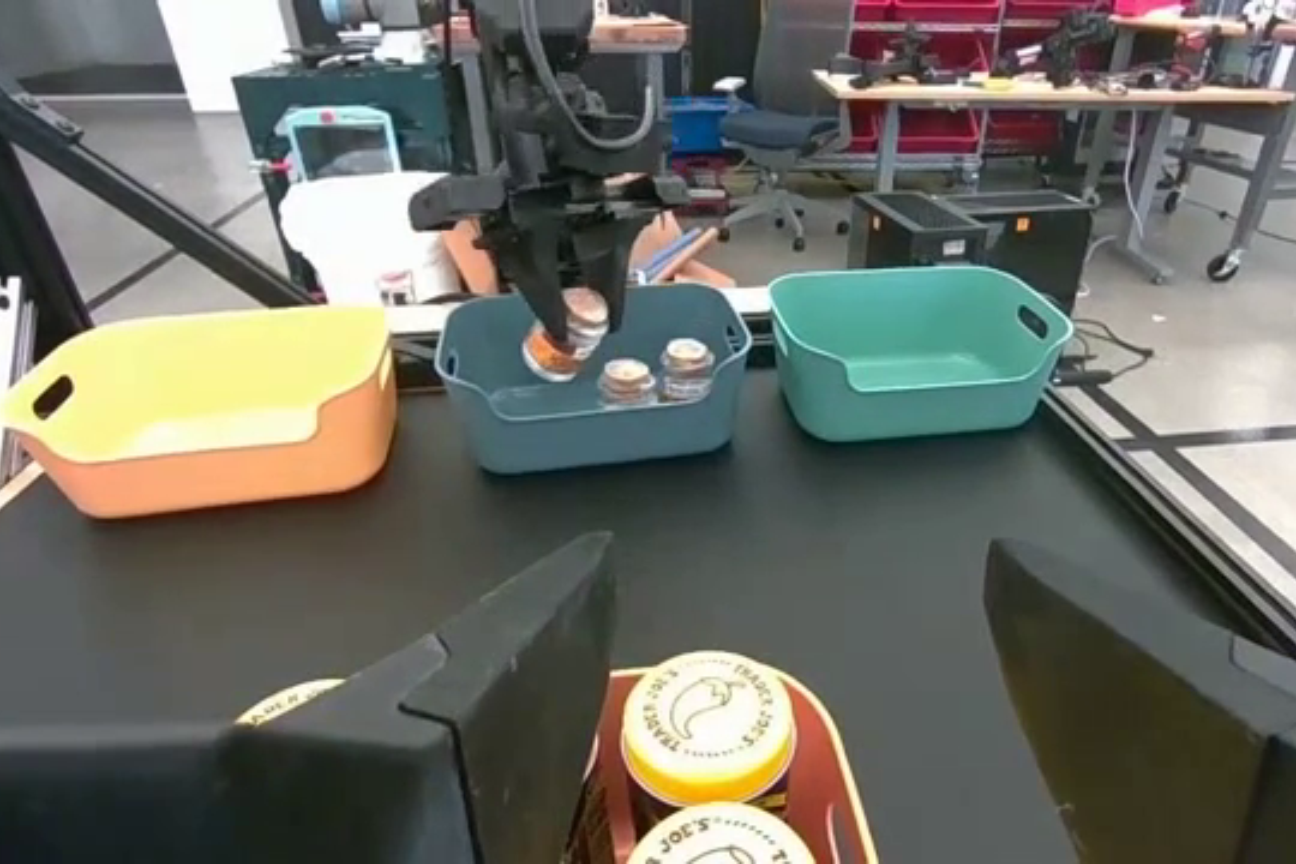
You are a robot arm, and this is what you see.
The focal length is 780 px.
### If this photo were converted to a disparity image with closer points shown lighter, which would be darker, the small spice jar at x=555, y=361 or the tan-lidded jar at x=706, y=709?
the small spice jar

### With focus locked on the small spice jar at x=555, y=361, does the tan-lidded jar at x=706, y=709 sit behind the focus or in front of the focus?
in front of the focus

